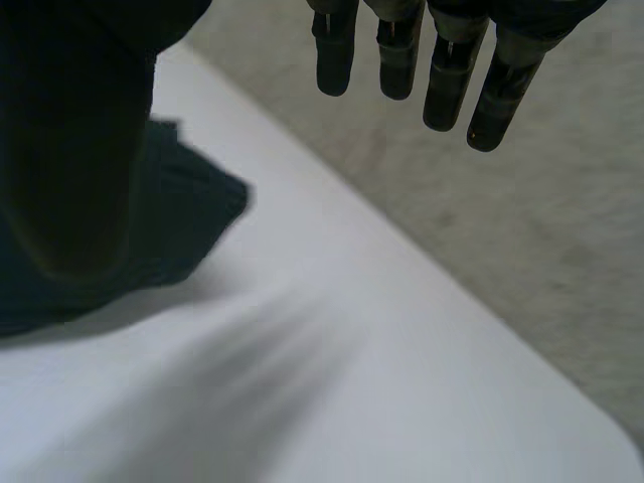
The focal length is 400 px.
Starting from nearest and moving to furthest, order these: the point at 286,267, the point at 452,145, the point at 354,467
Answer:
1. the point at 354,467
2. the point at 286,267
3. the point at 452,145

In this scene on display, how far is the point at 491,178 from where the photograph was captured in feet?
2.112

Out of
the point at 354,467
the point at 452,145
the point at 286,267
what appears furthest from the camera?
the point at 452,145

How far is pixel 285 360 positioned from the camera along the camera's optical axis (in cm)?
40.6

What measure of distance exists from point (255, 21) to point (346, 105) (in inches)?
10.58

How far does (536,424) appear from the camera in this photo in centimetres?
52.1

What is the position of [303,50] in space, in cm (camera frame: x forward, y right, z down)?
(75.8, -2.9, -36.0)

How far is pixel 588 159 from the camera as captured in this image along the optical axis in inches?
22.65

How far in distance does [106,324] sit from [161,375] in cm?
6.4

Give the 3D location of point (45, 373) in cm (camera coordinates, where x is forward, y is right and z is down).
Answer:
(29.2, -20.3, 10.1)

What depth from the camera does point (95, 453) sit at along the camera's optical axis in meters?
0.279

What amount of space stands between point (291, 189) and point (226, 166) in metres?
0.106

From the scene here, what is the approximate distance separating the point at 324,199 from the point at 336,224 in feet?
0.203

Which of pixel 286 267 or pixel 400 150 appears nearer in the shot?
pixel 286 267

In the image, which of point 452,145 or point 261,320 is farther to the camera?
point 452,145

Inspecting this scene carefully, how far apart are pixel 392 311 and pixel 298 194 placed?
0.762 feet

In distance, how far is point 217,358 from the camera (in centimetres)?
37.0

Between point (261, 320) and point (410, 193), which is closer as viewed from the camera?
point (261, 320)

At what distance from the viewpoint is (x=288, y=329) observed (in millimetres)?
433

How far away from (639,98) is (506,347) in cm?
40.0

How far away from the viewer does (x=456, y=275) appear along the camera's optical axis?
0.701 m

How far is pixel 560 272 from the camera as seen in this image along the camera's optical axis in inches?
24.50

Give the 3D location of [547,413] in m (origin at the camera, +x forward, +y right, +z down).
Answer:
(0.551, 0.322, 0.246)
